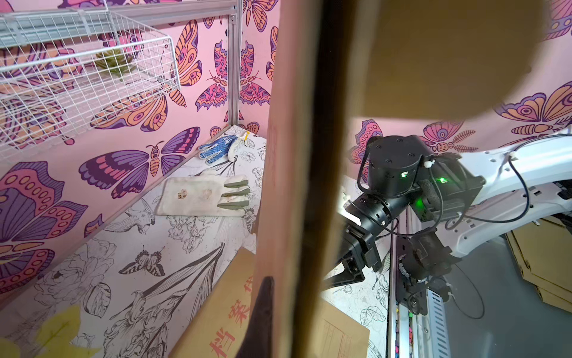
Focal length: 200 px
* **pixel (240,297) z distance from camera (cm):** 45.4
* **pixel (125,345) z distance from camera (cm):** 37.1
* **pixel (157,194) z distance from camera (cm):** 59.6
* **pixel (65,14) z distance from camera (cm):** 30.7
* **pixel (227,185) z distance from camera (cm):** 65.0
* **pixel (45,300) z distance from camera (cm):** 39.3
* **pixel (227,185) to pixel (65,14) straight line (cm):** 46.1
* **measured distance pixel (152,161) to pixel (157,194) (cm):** 9.5
